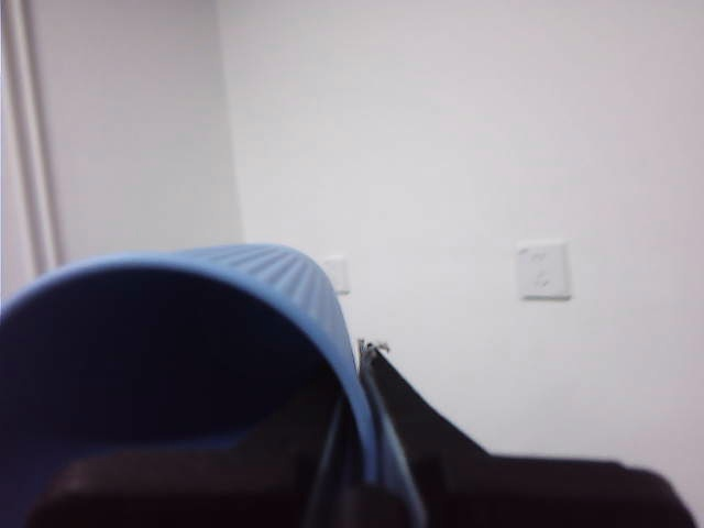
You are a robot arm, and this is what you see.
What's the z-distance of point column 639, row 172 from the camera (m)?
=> From where the picture was taken, point column 639, row 172 is about 0.690 m away.
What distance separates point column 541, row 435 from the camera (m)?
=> Measured from the camera, point column 541, row 435 is 0.844 m away.
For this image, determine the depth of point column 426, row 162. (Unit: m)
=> Looking through the camera, point column 426, row 162 is about 0.932 m away.
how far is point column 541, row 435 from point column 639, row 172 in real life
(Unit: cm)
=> The distance separating point column 639, row 172 and point column 541, row 435 is roughly 45.3 cm.
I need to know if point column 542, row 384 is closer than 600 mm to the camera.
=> no
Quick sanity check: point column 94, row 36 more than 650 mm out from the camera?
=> yes
